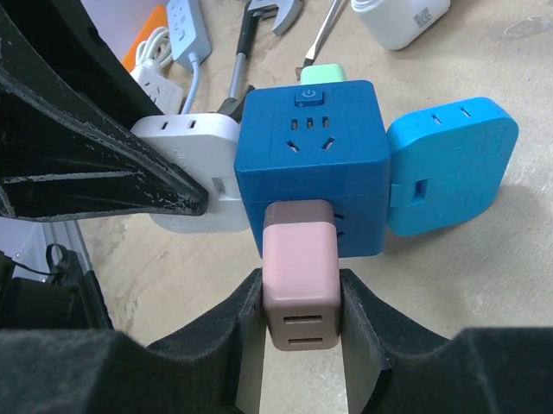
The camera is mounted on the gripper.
(1) Suppose the white plug at <193, 138> got nudged directly away from the pink plug at <302, 301>. Would it move to the left or right in the image?
[a] right
[b] left
Solution: b
(2) The white plug at <193, 138> lands on which side, left or right, if the image is flipped side-to-side?
[a] left
[b] right
Solution: b
(3) In OpenGL-style texture coordinates with v = 0 at the bottom of the image, which has the greater v, the pink plug at <302, 301> or the blue cube socket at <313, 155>?
[a] the pink plug
[b] the blue cube socket
Solution: b
